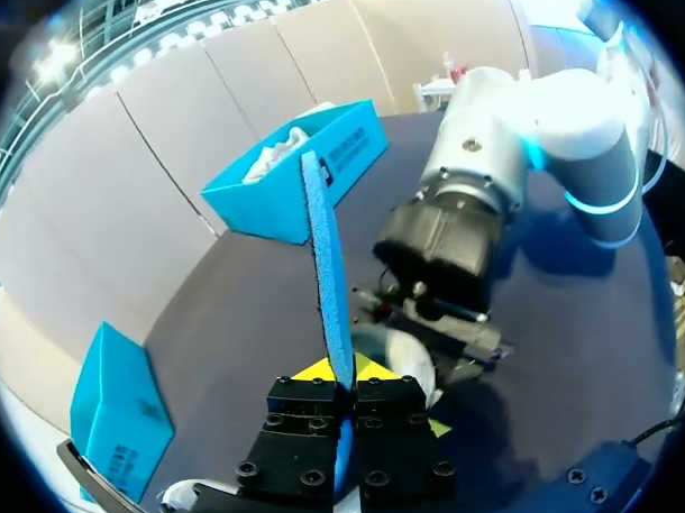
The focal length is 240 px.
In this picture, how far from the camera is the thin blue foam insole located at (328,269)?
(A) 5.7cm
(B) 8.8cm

B

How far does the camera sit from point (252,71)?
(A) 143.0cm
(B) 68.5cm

A

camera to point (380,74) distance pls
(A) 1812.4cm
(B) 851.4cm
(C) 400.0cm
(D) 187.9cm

D

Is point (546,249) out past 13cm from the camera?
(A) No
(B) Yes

B

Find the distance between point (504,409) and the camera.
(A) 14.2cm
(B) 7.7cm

A

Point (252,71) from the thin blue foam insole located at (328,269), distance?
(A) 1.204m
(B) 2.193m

B

